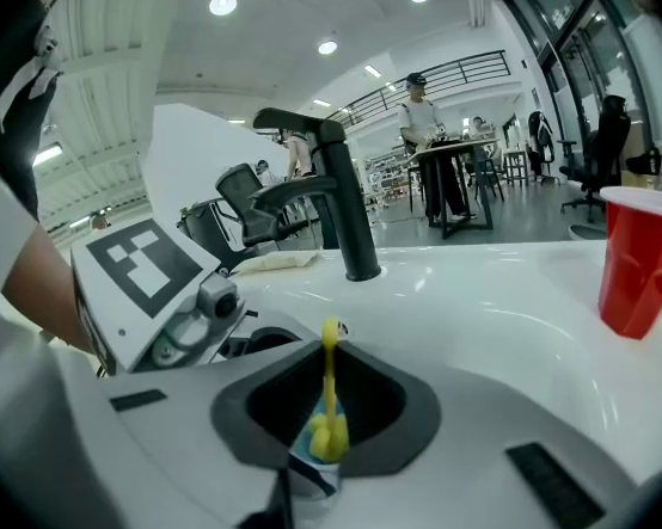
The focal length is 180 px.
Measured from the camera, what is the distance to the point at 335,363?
0.10m

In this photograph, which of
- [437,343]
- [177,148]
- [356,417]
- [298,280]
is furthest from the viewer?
[177,148]

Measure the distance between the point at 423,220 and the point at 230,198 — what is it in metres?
2.22

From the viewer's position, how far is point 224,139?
307.0 cm

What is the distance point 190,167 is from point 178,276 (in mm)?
3891

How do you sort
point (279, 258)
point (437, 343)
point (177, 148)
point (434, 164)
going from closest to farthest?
point (437, 343), point (279, 258), point (434, 164), point (177, 148)

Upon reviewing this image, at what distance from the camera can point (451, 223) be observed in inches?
61.33

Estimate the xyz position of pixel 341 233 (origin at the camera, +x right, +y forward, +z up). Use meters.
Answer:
(0.011, 0.201, 0.035)

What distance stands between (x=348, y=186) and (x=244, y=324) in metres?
0.16

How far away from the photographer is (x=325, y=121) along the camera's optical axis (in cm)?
15.3

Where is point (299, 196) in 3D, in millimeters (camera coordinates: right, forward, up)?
(-30, 160, 63)

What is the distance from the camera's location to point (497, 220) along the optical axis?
142.5 centimetres

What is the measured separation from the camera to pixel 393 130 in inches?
178.80

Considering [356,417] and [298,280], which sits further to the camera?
[298,280]

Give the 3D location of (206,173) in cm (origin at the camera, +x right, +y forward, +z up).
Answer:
(-240.0, 280.7, 170.9)

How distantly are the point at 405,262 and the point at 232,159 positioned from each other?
440.5 centimetres

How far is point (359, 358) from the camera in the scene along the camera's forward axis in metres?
0.08

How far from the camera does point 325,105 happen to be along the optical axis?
16.592 ft

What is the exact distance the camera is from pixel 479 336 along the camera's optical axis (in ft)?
0.32

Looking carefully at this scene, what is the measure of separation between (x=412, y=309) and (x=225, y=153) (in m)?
4.46

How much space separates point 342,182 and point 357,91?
707.8 cm

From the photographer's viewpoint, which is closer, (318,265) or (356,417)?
(356,417)

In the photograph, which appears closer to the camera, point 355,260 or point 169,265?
point 169,265
